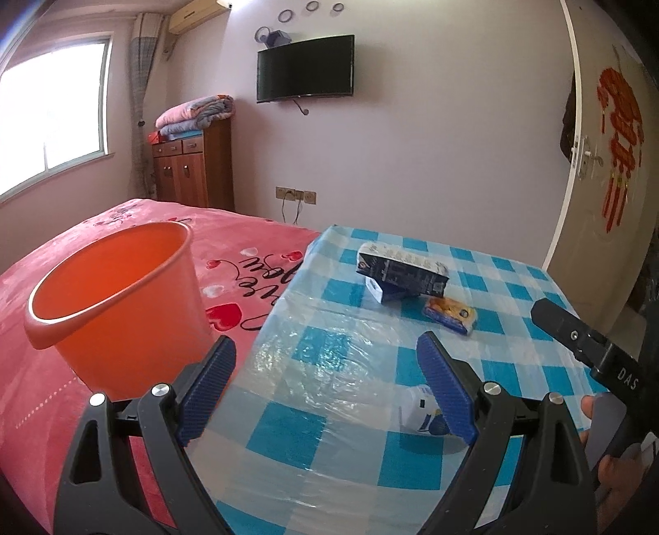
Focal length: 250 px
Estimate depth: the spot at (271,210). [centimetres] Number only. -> 195.7
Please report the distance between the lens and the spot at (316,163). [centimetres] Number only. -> 161.8
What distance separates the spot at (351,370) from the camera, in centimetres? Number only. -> 25.1
